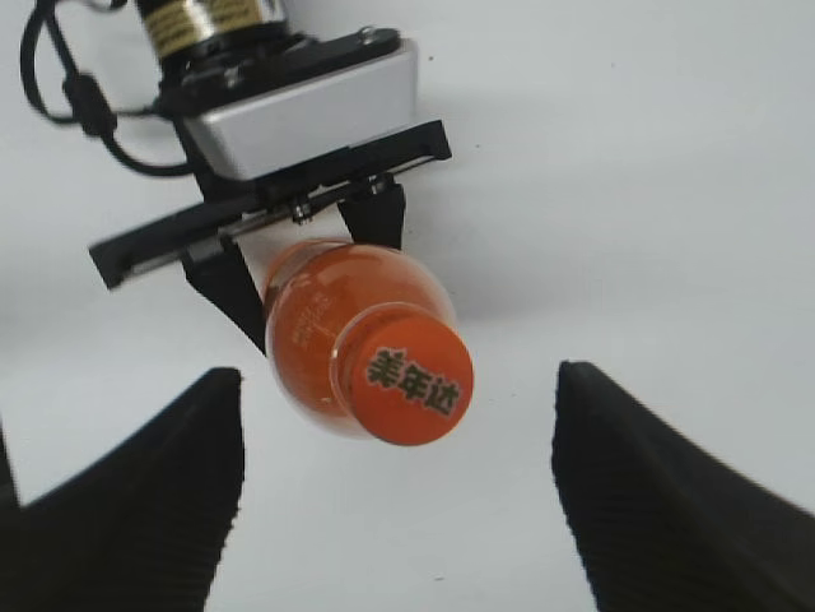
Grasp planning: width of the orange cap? 2.8 cm
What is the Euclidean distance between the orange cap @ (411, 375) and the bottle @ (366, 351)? 1.2 cm
